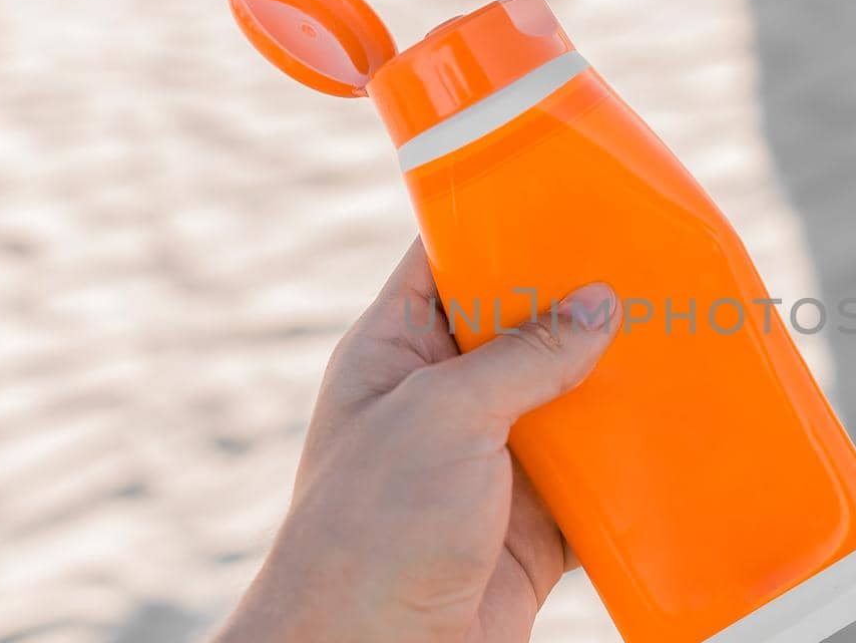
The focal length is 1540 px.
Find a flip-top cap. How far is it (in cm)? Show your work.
Location: (369, 51)
Endpoints: (231, 9), (583, 64)
Apparent span = sqrt((583 - 231)^2 + (64 - 9)^2) = 356 px
True span ≈ 8.1 cm
Distance = focal length * true span / apparent span = 1540 * 8.1 / 356 = 35.0 cm
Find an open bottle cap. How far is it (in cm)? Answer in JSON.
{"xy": [310, 24], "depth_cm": 35.9}
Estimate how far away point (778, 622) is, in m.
0.357
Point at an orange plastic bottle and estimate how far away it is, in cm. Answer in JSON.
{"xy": [685, 365], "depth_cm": 35.9}
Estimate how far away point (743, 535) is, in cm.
36.0
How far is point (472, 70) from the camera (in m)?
0.344
